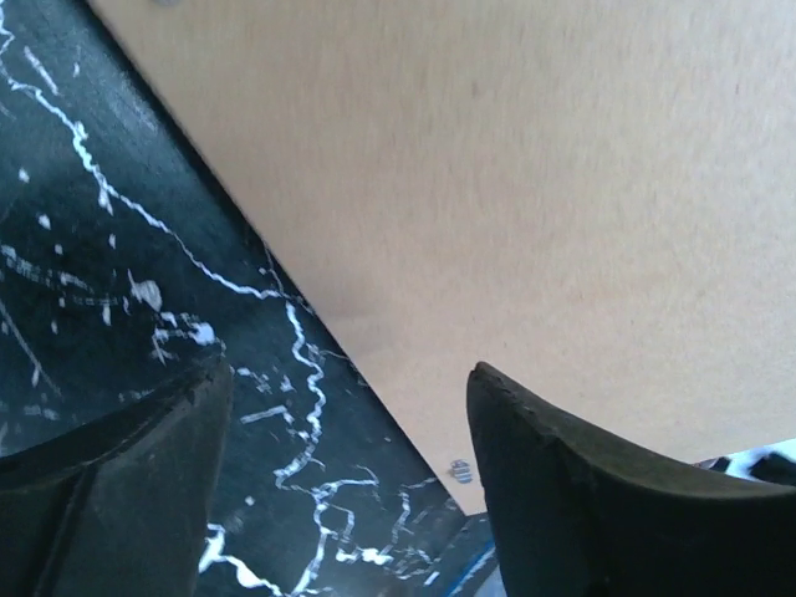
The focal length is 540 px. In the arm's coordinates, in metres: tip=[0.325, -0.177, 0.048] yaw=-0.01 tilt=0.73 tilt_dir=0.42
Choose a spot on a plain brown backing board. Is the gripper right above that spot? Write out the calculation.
Plain brown backing board: pixel (561, 189)
Going straight down, the gripper lands at: (285, 316)
Error right in the picture: about 0.063 m
Error up in the picture: about 0.042 m
Picture right, in the arm's axes = (cos(yaw), sin(yaw)) = (cos(-0.01), sin(-0.01)) = (1.000, -0.010)
Picture up, in the arm's axes = (-sin(yaw), cos(yaw)) = (0.010, 1.000)
Move = error right * picture right + error up * picture up = 0.063 * (1.000, -0.010) + 0.042 * (0.010, 1.000) = (0.063, 0.041) m
Target = tip + move = (0.325, -0.177) + (0.063, 0.041) = (0.388, -0.136) m
Length of the move = sqrt(0.063^2 + 0.041^2) = 0.075 m
Lined up (within 0.02 m)? 0.075 >= 0.02, so no
